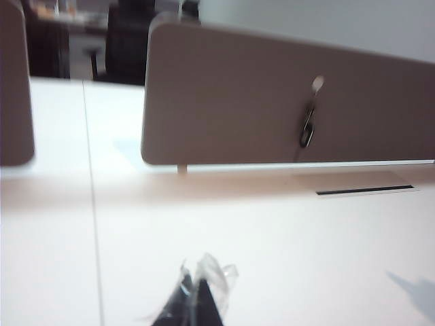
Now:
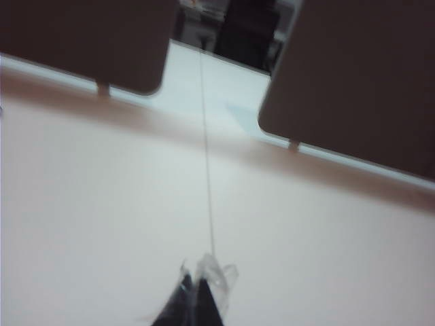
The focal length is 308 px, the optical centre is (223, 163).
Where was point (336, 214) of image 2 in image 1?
[221, 229]
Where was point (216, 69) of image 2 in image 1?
[102, 99]
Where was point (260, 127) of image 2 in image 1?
[146, 162]
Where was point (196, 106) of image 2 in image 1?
[81, 156]
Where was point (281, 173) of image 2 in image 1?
[171, 203]
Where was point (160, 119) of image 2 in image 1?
[42, 185]
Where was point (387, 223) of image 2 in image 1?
[265, 220]
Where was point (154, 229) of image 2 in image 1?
[46, 314]
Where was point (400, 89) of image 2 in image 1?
[253, 101]
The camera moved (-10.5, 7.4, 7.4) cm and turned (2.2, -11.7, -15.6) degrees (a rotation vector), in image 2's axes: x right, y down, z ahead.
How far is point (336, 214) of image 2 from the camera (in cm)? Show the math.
In image 1: (221, 229)
Lens distortion: small
With the camera's turn undone = (221, 229) rotated by (-2.2, 11.7, 15.6) degrees = (264, 248)
Shift in x = 264 − 336 = -72 px
Pixels from centre = 264 − 223 = 41 px
Depth = (focal length × move right − pixels from centre × move ahead) ÷ shift = (308 × (-10.5) − 41 × 7.4) ÷ (-72) = (-3234 − 303.4) ÷ (-72) = -3537.4 ÷ (-72) = 49.1 cm
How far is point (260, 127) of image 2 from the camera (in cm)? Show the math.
In image 1: (146, 162)
Lens distortion: small
With the camera's turn undone = (146, 162) rotated by (-2.2, 11.7, 15.6) degrees = (211, 162)
Shift in x = 211 − 260 = -49 px
Pixels from centre = 211 − 223 = -12 px
Depth = (focal length × move right − pixels from centre × move ahead) ÷ shift = (308 × (-10.5) − (-12) × 7.4) ÷ (-49) = (-3234 − (-88.8)) ÷ (-49) = -3145.2 ÷ (-49) = 64.2 cm
